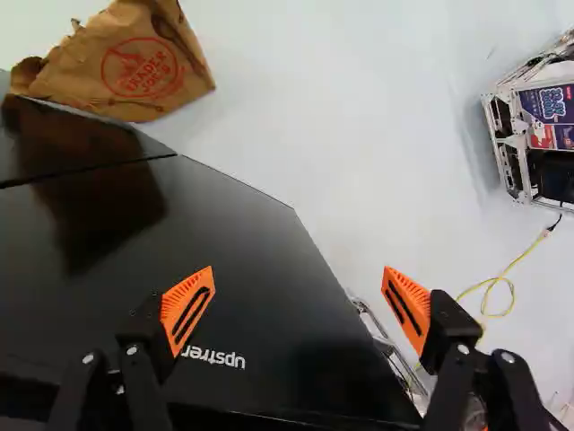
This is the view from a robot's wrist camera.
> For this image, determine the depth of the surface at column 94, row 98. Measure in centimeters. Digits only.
51.8
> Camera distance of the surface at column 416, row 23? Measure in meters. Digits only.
0.770
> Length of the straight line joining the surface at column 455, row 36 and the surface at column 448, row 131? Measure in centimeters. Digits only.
35.1
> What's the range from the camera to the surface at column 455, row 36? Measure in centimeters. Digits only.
80.7
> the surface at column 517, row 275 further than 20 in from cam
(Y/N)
Y
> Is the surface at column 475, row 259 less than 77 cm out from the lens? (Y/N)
N
